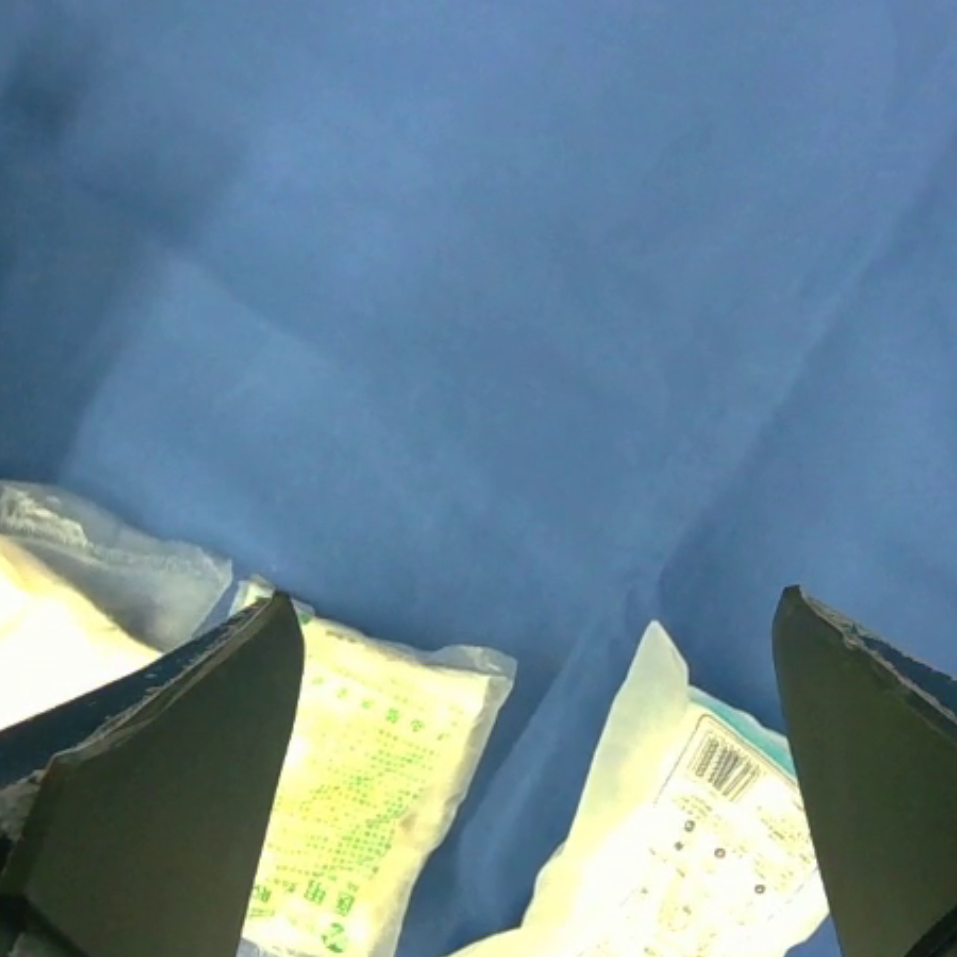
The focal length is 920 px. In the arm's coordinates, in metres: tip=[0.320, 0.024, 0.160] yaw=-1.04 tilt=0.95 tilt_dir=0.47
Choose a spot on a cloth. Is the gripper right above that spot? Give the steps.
Cloth: at (577, 317)
Spot straight below the gripper: (506, 591)
Gap right in the picture ≈ 0.023 m
Gap up in the picture ≈ 0.089 m
Picture right, in the arm's axes = (cos(yaw), sin(yaw)) = (cos(-1.04), sin(-1.04)) = (0.506, -0.862)
Picture up, in the arm's axes = (-sin(yaw), cos(yaw)) = (0.862, 0.506)
Move = gap right × picture right + gap up × picture up = 0.023 × (0.506, -0.862) + 0.089 × (0.862, 0.506) = (0.088, 0.025) m
Target = tip + move = (0.320, 0.024) + (0.088, 0.025) = (0.408, 0.049) m
Length of the move = √(0.088² + 0.025²) = 0.091 m
Lined up (within 0.02 m)? 0.091 ≥ 0.02, so no
